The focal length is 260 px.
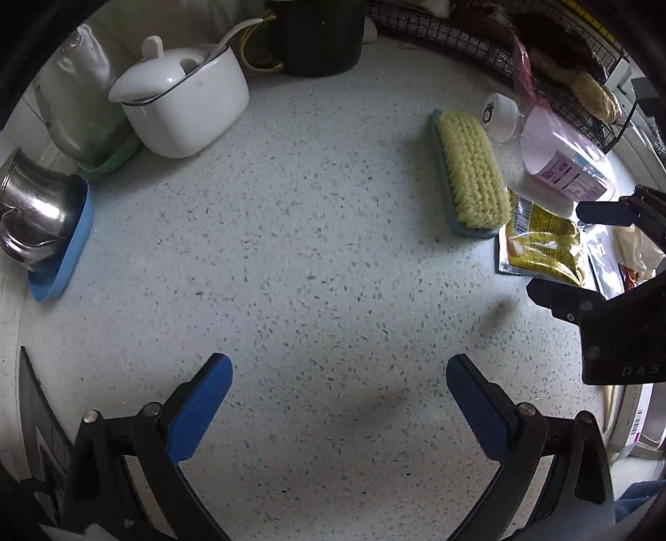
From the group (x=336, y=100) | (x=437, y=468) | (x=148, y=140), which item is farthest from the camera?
(x=336, y=100)

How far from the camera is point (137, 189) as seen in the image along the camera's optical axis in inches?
6.15

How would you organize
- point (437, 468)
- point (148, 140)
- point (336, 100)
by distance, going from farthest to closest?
1. point (336, 100)
2. point (148, 140)
3. point (437, 468)

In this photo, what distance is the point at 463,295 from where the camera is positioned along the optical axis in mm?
135

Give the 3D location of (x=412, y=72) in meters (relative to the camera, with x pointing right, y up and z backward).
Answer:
(0.080, 0.219, -0.195)

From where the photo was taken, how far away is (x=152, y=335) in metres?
0.13

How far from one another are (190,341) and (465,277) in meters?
0.17

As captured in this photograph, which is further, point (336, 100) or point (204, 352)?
point (336, 100)

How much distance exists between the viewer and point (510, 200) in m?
0.14

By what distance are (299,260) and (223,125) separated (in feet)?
0.42

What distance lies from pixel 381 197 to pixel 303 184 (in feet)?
0.16

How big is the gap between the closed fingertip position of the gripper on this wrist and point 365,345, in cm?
1.5

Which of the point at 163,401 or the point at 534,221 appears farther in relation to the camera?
the point at 534,221

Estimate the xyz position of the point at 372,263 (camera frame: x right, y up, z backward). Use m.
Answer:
(0.019, 0.009, -0.140)

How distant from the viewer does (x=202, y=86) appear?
0.371 feet

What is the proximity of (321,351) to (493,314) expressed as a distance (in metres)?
0.10

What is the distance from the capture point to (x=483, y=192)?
12.7 centimetres

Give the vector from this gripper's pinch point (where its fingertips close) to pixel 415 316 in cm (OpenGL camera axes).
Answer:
(4.2, 1.4, -0.2)

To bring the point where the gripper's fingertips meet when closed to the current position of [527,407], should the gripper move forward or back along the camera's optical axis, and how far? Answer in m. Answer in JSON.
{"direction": "back", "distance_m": 0.071}

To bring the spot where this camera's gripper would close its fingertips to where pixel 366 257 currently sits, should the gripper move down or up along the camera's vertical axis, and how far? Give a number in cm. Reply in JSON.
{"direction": "up", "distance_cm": 4.6}

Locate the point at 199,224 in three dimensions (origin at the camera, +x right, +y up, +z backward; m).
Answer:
(-0.090, 0.035, -0.146)

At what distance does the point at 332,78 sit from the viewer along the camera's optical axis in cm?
18.7

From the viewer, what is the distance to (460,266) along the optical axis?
140 millimetres

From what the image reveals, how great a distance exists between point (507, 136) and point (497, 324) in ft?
0.47

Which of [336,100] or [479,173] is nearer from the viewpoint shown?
[479,173]

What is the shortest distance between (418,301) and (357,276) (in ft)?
0.12

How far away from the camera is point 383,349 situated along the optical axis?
0.13 meters
